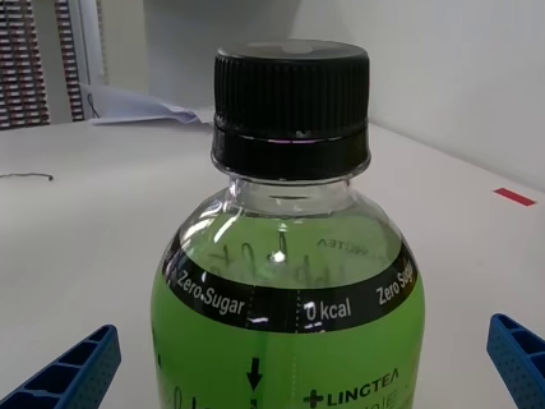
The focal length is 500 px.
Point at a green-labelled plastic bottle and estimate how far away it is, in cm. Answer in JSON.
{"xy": [292, 381], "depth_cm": 9.0}
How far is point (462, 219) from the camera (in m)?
0.50
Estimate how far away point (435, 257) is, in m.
0.43
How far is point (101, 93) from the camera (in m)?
0.76
